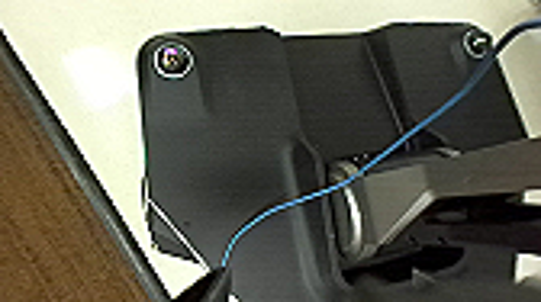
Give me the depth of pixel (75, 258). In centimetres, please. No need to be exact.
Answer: 62 centimetres
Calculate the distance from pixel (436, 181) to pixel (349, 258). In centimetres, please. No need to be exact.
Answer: 14 centimetres
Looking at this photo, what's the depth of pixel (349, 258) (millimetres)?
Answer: 323 millimetres
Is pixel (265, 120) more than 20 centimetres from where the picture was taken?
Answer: yes
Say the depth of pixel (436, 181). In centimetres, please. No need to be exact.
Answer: 22 centimetres
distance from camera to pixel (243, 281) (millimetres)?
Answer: 332 millimetres
